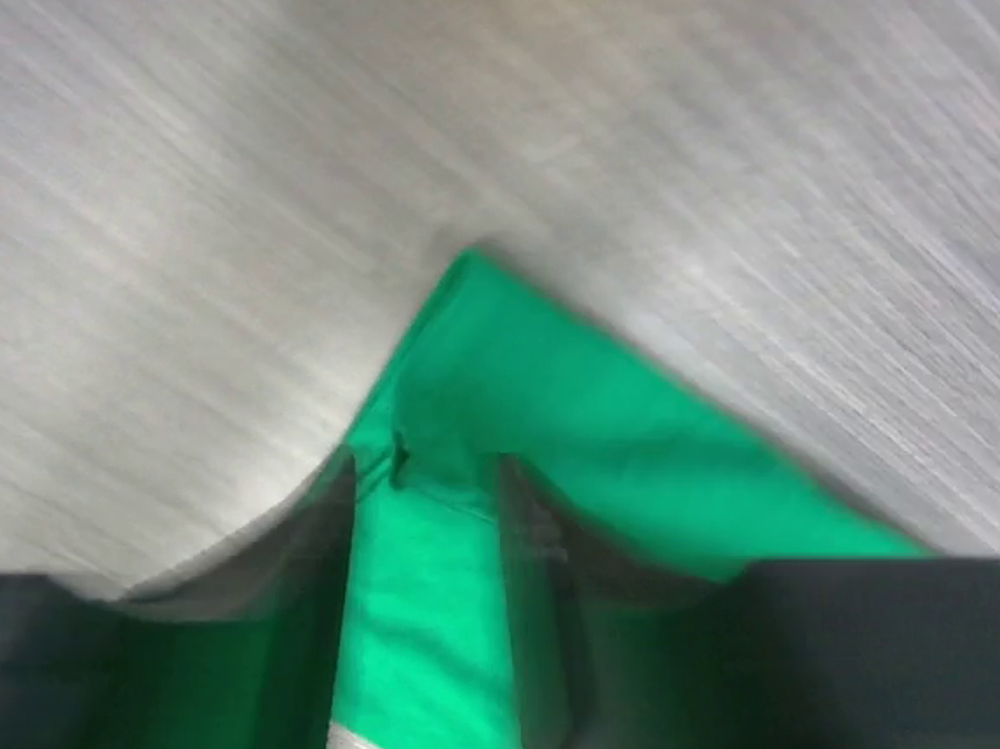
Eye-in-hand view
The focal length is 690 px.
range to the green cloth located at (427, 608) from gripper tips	0.12 m.
